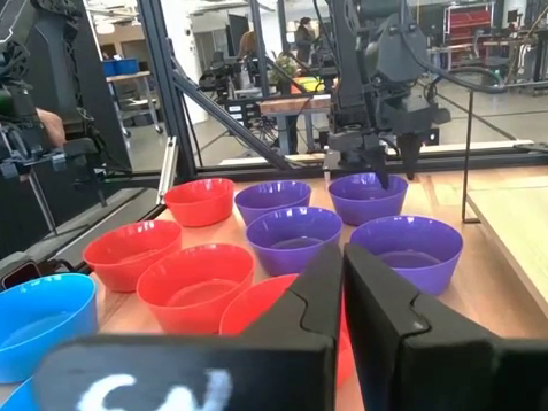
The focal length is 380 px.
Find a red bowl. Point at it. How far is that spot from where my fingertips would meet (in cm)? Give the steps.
Where the fingertips would meet: pixel (344, 273), depth ≈ 10.9 cm
Red bowl: pixel (205, 204), depth ≈ 69.0 cm
Forward = object depth − fingertip depth = 69.0 − 10.9 = 58.1 cm
Right of the fingertips ≈ -20.0 cm
Down from the fingertips ≈ -2.6 cm
Distance = √(forward² + right² + down²) = √(58.1² + (-20.0)² + (-2.6)²) = 61.5 cm
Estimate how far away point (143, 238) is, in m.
0.610
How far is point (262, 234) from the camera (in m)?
0.590
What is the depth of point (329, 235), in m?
0.584
